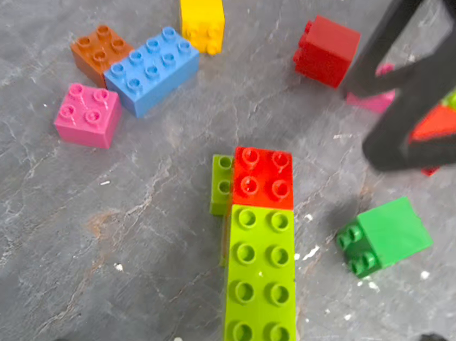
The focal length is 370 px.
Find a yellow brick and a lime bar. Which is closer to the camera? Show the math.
Yellow brick: pixel (202, 15), depth ~ 27.3 cm
Lime bar: pixel (258, 286), depth ~ 16.7 cm
Compare the depths: 16.7 < 27.3
Closer: lime bar
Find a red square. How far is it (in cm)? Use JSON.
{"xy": [263, 180], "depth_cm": 19.2}
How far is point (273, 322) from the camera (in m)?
0.16
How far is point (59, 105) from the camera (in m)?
0.26
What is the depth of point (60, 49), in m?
0.28
